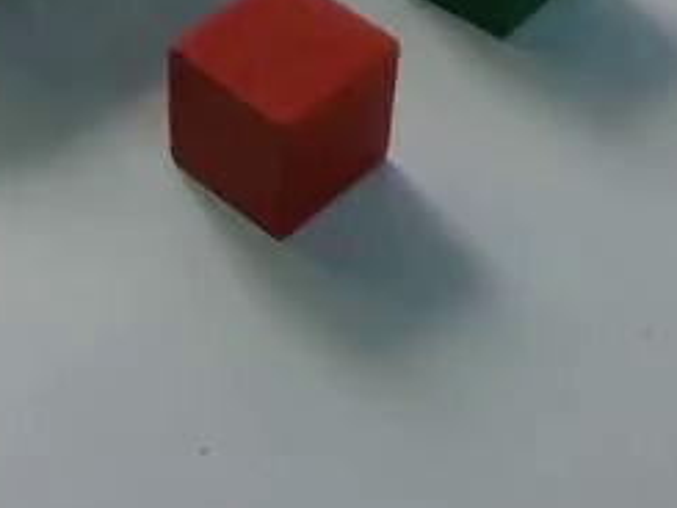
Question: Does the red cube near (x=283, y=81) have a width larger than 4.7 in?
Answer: No

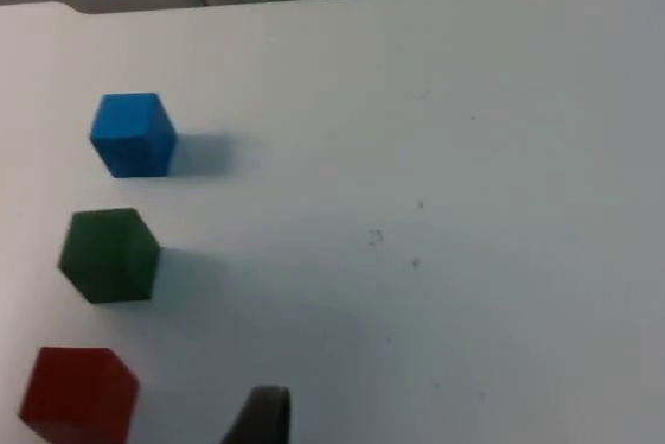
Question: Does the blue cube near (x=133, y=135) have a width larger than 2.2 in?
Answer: Yes

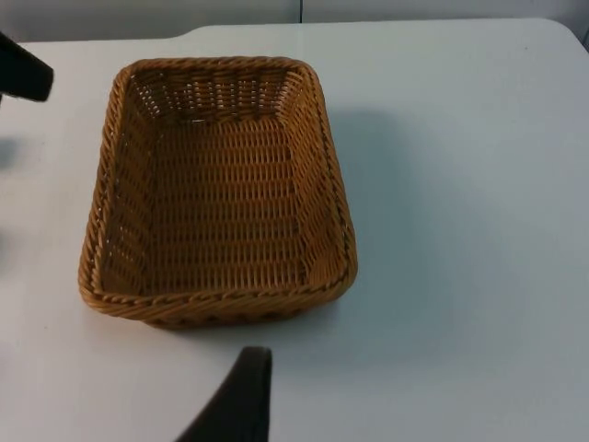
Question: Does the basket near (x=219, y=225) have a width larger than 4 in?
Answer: Yes

